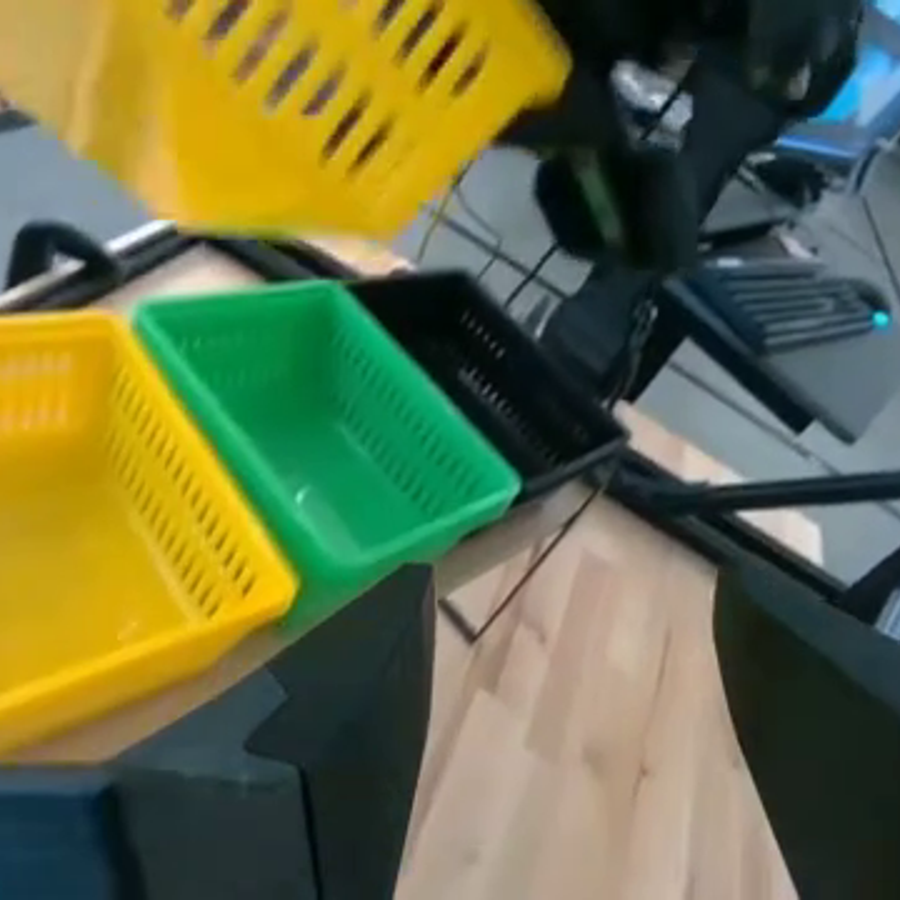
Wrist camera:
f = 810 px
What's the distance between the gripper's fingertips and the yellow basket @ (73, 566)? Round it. Distance is 0.28 m.
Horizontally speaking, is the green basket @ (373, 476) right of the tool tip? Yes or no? No
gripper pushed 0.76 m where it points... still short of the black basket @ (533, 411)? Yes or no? No
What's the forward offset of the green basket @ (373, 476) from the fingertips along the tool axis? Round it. Close to 0.29 m.
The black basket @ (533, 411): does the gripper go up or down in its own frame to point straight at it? For pointing at the black basket @ (533, 411), the required vertical shift in the gripper's own frame is down.
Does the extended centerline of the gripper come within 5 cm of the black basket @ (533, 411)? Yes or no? No
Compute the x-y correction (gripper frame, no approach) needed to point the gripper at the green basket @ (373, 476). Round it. It's 0.08 m left and 0.10 m down in the gripper's frame.
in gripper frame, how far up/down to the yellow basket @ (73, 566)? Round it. It's 0.09 m down.
